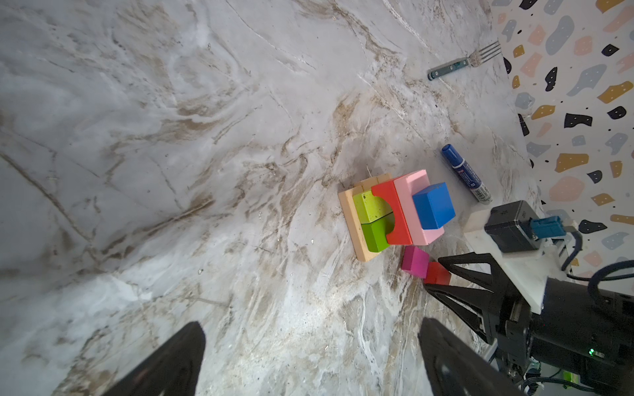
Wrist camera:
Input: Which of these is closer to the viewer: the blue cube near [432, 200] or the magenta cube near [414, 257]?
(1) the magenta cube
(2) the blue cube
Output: (2) the blue cube
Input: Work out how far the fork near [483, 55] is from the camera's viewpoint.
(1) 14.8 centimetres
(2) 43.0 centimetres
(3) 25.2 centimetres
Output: (2) 43.0 centimetres
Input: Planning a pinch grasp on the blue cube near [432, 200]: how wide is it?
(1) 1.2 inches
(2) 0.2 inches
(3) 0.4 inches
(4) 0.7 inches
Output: (1) 1.2 inches
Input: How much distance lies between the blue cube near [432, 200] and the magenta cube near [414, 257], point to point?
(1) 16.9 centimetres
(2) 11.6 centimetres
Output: (2) 11.6 centimetres
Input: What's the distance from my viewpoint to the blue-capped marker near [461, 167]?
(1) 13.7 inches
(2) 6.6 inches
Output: (1) 13.7 inches
